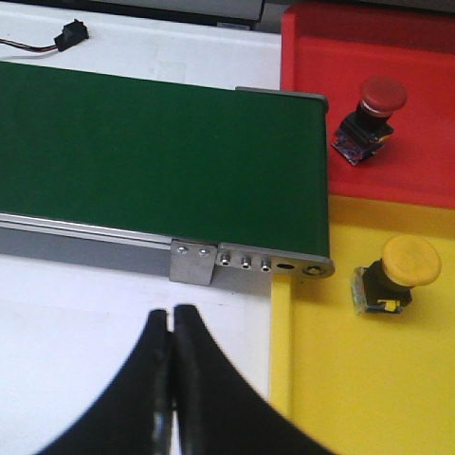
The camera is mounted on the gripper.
Robot: what's my move to the yellow tray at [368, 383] in my own frame, on all axes (mm)?
=> right 142 mm, down 160 mm and forward 174 mm
Robot: what's my move to the red button at [383, 94] in my own frame, on all axes (mm)?
=> right 176 mm, up 31 mm and forward 296 mm
Moving forward 100 mm along where it's aimed, does the hand stay short of the yellow button at [410, 260]? Write 1 for yes and 0 for no.
=> 1
How far do the fingertips need to slide left or right to match up with the yellow button at [410, 260] (mm)?
=> right 159 mm
